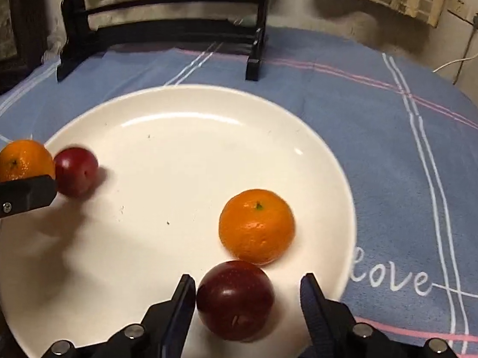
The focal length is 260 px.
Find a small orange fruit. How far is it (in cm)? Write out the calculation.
Pixel: (256, 221)
Endpoints: (223, 209), (290, 243)
Size in pixels = sqrt((290 - 223)^2 + (243 - 209)^2) = 75 px
True size: about 4.3 cm
Distance = focal length * true size / size in pixels = 260 * 4.3 / 75 = 14.9 cm
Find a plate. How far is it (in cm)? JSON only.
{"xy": [82, 269], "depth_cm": 14.9}
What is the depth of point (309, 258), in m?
0.155
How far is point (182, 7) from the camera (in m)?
0.806
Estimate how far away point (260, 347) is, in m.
0.122
